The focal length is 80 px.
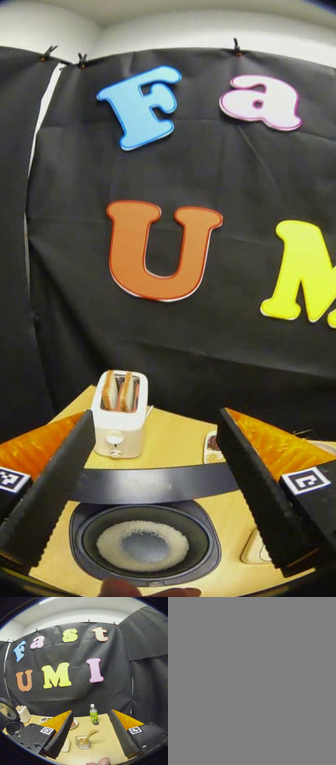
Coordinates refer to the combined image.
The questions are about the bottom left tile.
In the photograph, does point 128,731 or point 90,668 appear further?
point 90,668

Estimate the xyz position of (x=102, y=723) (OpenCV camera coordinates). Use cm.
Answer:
(15.8, 43.1, 56.4)

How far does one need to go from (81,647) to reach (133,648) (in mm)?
669

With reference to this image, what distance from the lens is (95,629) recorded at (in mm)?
855

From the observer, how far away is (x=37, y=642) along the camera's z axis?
30.87 inches

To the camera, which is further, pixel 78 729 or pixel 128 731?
pixel 78 729

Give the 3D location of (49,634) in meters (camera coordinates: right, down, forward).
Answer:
(-0.534, -0.765, 0.811)

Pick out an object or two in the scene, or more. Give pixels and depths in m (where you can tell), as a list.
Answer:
- small clear container (82,743)
- green bottle (93,714): 0.561 m
- white toaster (23,713)

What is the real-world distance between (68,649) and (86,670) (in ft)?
1.270

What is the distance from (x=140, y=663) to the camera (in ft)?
2.155

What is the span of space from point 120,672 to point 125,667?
4.00 inches

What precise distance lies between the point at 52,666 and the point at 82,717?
754 mm

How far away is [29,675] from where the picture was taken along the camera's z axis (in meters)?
0.803

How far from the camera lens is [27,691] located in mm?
800

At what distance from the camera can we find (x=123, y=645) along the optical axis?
834 millimetres

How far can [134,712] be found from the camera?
30.04 inches

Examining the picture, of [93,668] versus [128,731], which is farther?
[93,668]

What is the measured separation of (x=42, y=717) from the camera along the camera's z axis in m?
0.709
